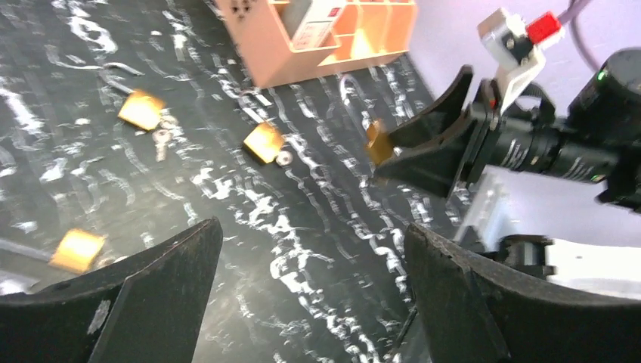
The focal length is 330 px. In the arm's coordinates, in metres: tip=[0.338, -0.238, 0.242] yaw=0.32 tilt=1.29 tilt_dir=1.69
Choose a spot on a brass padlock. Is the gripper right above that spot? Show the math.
Brass padlock: pixel (379, 147)
Where the gripper would land: (177, 264)
Gap right in the picture ≈ 0.167 m
Gap up in the picture ≈ 0.129 m
Picture right, in the arm's axes = (cos(yaw), sin(yaw)) = (cos(0.32), sin(0.32)) = (0.949, 0.315)
Picture up, in the arm's axes = (-sin(yaw), cos(yaw)) = (-0.315, 0.949)
Move = gap right × picture right + gap up × picture up = 0.167 × (0.949, 0.315) + 0.129 × (-0.315, 0.949) = (0.118, 0.175) m
New position = tip + move = (0.338, -0.238) + (0.118, 0.175) = (0.456, -0.063) m
Distance to move = √(0.118² + 0.175²) = 0.211 m
Lined up (within 0.02 m)? 0.211 ≥ 0.02, so no
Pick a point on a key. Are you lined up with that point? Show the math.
Key: pixel (161, 135)
Where the gripper would land: (177, 264)
Gap right in the picture ≈ -0.036 m
Gap up in the picture ≈ 0.130 m
Picture right, in the arm's axes = (cos(yaw), sin(yaw)) = (cos(0.32), sin(0.32)) = (0.949, 0.315)
Picture up, in the arm's axes = (-sin(yaw), cos(yaw)) = (-0.315, 0.949)
Move = gap right × picture right + gap up × picture up = -0.036 × (0.949, 0.315) + 0.130 × (-0.315, 0.949) = (-0.075, 0.112) m
New position = tip + move = (0.338, -0.238) + (-0.075, 0.112) = (0.263, -0.126) m
Distance to move = √((-0.075)² + 0.112²) = 0.135 m
Lined up (within 0.02 m)? 0.135 ≥ 0.02, so no
